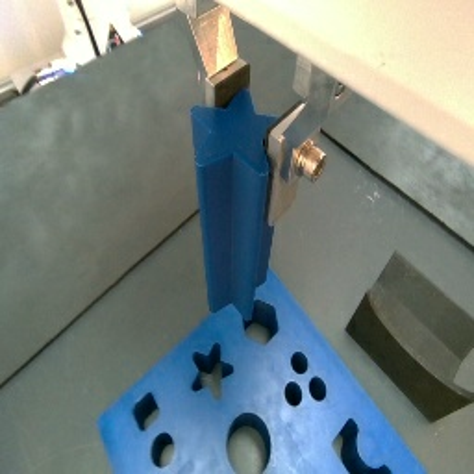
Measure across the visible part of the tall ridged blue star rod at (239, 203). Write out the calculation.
Physical size ~ 3.1 cm
Opposite edges: (198, 206), (268, 201)
Apparent size = sqrt((268 - 198)**2 + (206 - 201)**2) = 70 px
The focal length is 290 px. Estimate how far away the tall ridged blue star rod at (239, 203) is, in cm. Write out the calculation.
Distance from the camera = focal length * physical size / apparent size = 290 * 3.1 / 70 = 12.8 cm
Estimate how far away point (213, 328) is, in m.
0.330
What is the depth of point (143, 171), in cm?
41.8
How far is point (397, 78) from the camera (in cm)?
6.1
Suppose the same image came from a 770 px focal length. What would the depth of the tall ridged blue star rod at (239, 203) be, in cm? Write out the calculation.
Distance from the camera = focal length * physical size / apparent size = 770 * 3.1 / 70 = 34.1 cm
